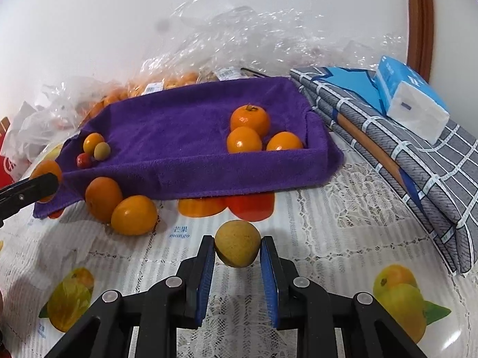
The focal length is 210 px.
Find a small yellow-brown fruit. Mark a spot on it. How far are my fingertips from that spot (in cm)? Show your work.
Where the fingertips would meet: at (239, 246), depth ≈ 12.9 cm
Small yellow-brown fruit: at (238, 243), depth ≈ 10.5 cm
Ahead = object depth − fingertip depth = 10.5 − 12.9 = -2.4 cm
Right of the fingertips ≈ -0.1 cm
Down from the fingertips ≈ -0.9 cm
Straight-line distance = √(ahead² + right² + down²) = √((-2.4)² + (-0.1)² + (-0.9)²) = 2.6 cm
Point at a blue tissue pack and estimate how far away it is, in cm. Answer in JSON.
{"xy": [409, 99], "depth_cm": 17.3}
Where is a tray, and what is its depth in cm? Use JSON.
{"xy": [199, 120], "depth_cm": 28.1}
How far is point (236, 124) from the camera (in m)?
0.211
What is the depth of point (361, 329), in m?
0.048
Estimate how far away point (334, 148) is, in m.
0.191
